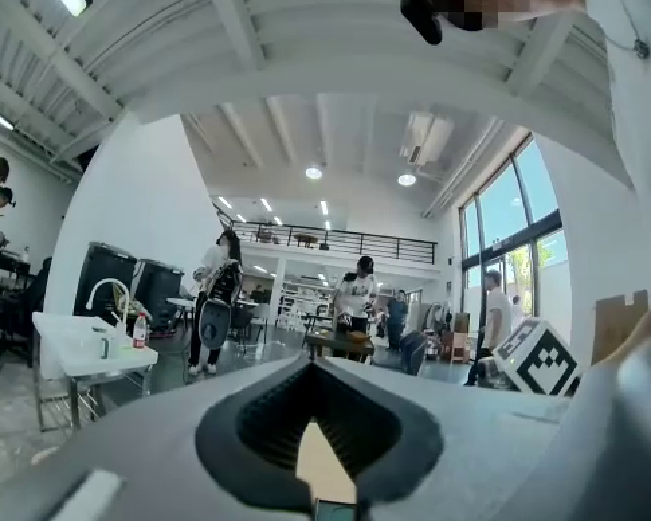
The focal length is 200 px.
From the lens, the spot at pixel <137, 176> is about 185 centimeters away.
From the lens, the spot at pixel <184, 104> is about 122 centimeters away.
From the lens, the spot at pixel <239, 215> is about 723 centimeters away.
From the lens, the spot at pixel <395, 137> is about 505 centimeters away.
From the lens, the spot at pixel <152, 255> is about 236 centimeters away.
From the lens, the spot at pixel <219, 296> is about 170 centimeters away.
